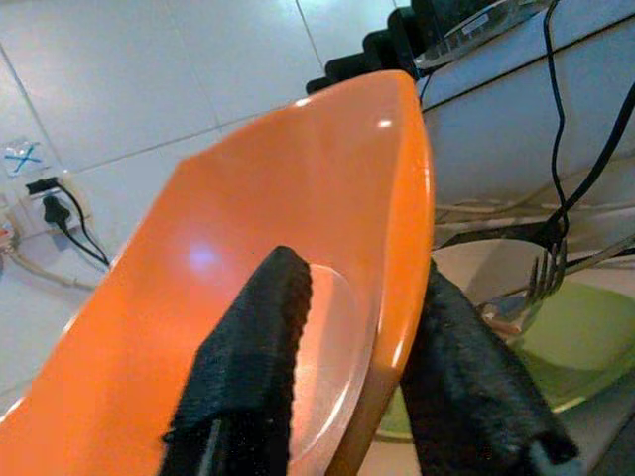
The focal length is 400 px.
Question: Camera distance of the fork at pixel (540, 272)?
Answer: The fork at pixel (540, 272) is at a depth of 0.215 meters.

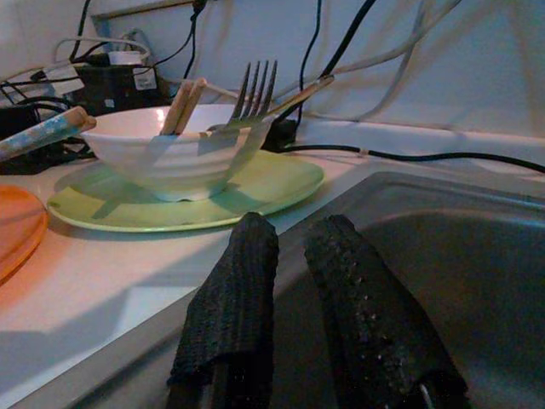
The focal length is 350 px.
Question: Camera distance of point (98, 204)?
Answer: Point (98, 204) is at a depth of 0.277 meters.

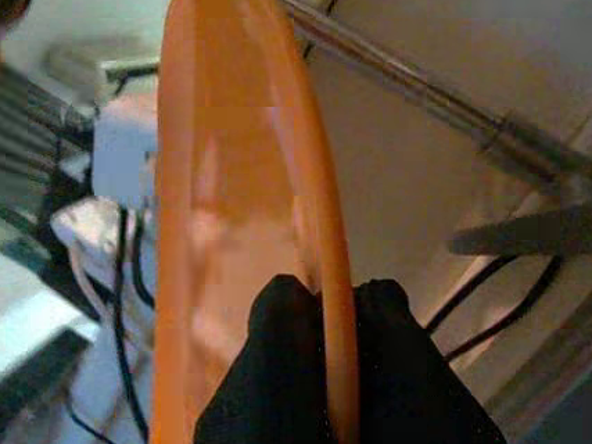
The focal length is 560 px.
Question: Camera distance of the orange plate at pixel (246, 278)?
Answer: The orange plate at pixel (246, 278) is at a depth of 0.182 meters.

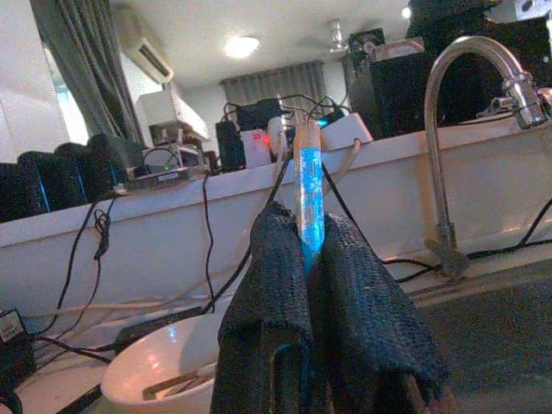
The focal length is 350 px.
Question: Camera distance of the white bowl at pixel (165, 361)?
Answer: The white bowl at pixel (165, 361) is at a depth of 0.393 meters.

